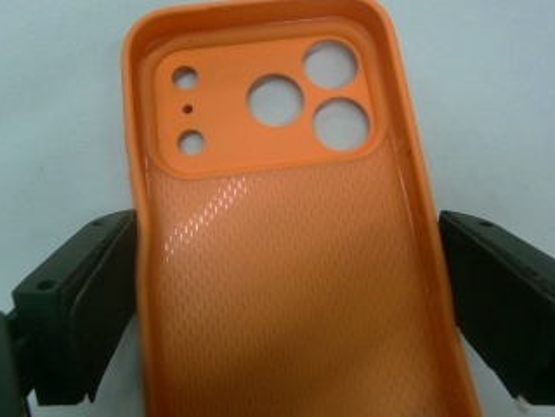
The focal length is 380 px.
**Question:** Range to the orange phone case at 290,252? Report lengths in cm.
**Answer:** roughly 9.0 centimeters

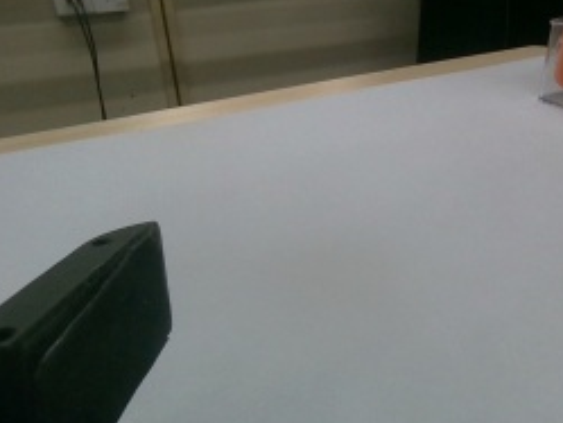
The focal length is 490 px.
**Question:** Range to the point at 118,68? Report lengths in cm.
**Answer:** roughly 144.3 centimeters

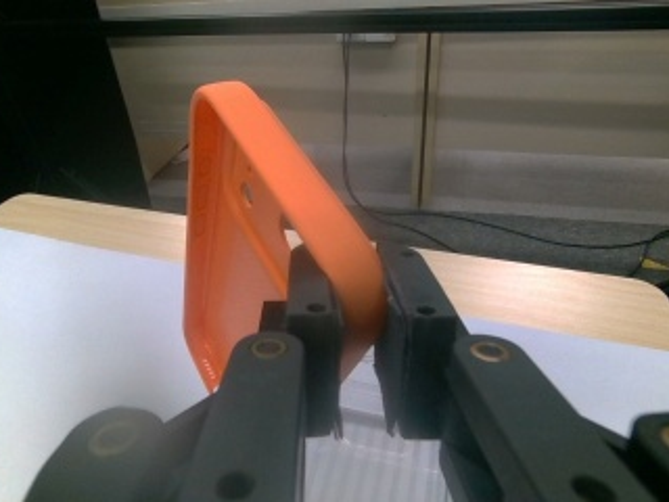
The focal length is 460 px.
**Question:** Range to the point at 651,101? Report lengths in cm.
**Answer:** roughly 126.6 centimeters

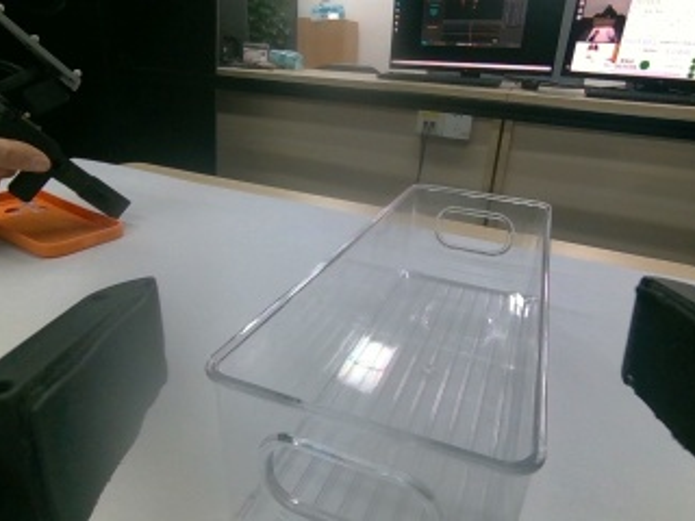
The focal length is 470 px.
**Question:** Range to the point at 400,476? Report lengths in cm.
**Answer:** roughly 12.6 centimeters

